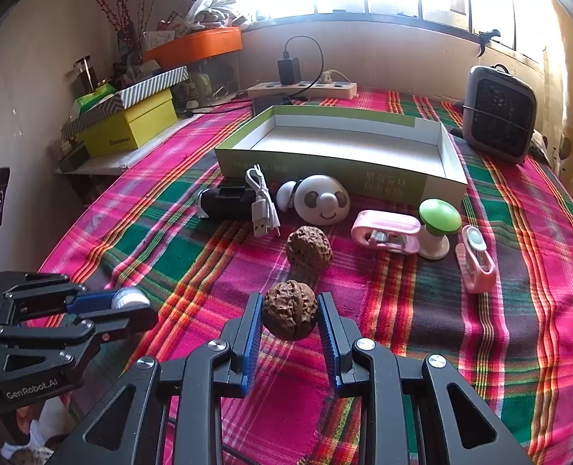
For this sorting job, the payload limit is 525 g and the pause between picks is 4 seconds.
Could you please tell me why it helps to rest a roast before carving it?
Resting a roast helps the meat hold on to more of its juices when it is carved.
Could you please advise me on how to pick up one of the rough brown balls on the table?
Please grip it gently around its middle with even pressure from both sides, so that it doesn't roll away or get crushed.
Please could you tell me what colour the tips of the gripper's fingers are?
The tips of the gripper's fingers are blue.
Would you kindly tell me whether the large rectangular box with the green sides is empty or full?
The large box with the green sides looks empty.
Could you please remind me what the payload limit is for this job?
The payload limit for this job is 525 g.
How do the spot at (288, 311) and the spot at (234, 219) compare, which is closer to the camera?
spot at (288, 311)
